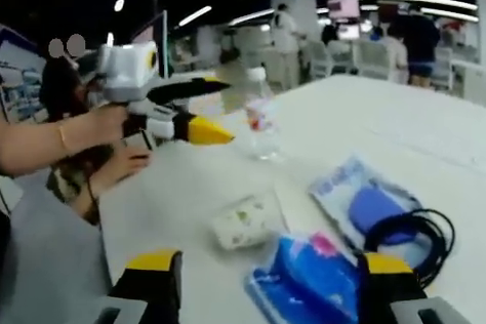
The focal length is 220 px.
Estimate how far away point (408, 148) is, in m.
0.39
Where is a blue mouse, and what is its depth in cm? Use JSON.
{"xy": [365, 206], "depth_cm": 27.1}
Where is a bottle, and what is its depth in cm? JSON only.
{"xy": [259, 119], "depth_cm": 38.5}
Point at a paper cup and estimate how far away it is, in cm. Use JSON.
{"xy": [246, 219], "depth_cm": 23.2}
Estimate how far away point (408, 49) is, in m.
1.97
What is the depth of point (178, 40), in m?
4.47
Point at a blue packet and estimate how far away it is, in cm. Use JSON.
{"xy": [308, 290], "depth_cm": 17.5}
